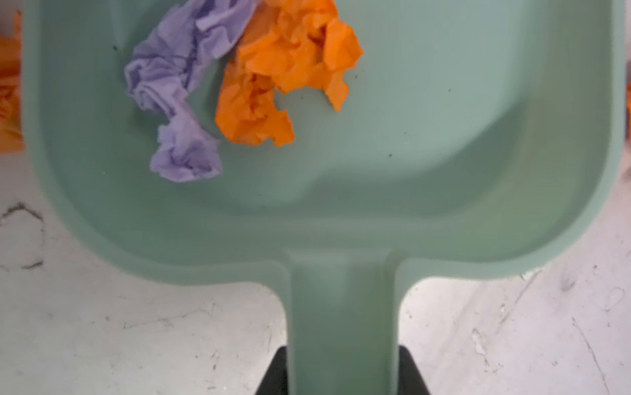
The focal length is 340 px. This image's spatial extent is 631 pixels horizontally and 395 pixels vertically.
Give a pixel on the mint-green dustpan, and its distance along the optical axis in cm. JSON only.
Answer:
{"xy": [392, 85], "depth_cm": 10.4}

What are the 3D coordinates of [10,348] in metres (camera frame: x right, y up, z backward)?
(-0.103, -0.047, -0.130)

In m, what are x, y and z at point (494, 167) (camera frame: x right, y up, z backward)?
(0.059, 0.009, -0.107)

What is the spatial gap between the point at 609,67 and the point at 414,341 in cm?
10.6

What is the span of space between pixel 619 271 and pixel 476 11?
0.113 metres

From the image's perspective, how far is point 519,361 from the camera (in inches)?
5.46

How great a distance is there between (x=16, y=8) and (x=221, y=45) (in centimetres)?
5.9

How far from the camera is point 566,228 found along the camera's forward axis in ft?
0.251

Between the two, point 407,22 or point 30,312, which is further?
point 30,312

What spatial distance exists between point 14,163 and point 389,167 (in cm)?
11.5

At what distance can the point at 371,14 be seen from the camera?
0.326ft

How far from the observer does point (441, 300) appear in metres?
0.130

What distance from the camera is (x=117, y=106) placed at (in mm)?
99

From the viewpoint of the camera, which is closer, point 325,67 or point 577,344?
point 325,67

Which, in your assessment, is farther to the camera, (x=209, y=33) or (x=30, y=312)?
(x=30, y=312)

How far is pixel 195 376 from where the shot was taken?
0.444 ft

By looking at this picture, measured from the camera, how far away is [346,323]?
3.06 inches

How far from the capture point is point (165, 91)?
0.301ft
